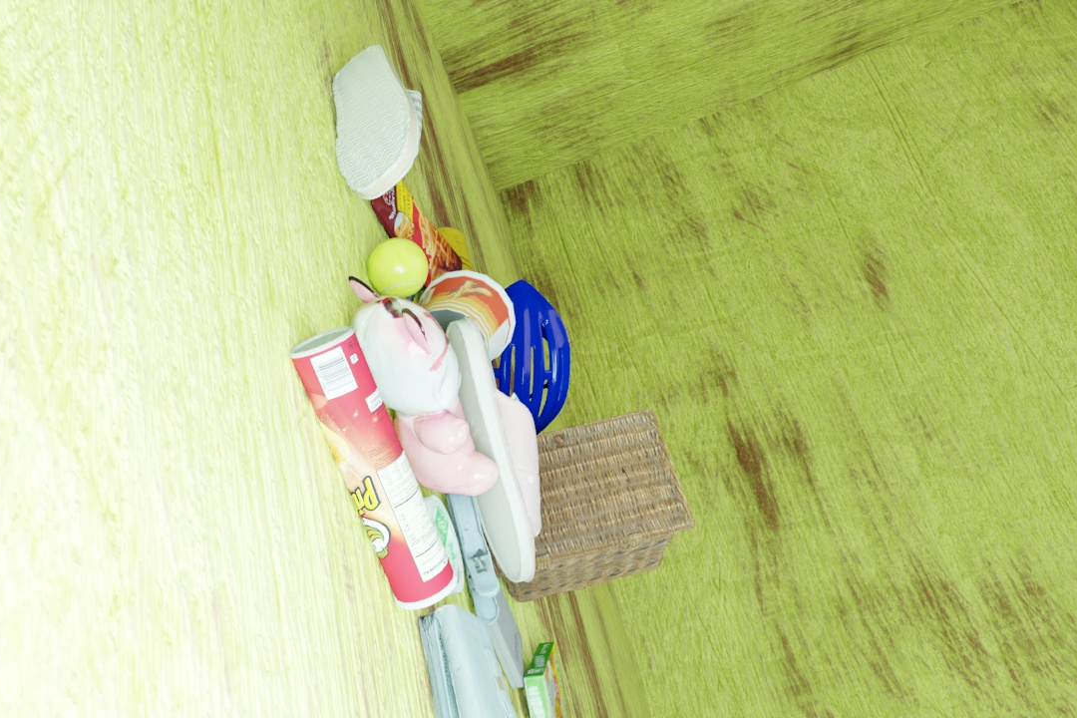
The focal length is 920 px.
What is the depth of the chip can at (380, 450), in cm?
68.8
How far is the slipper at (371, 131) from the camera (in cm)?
105.9
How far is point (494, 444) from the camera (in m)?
0.899
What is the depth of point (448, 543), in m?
0.862
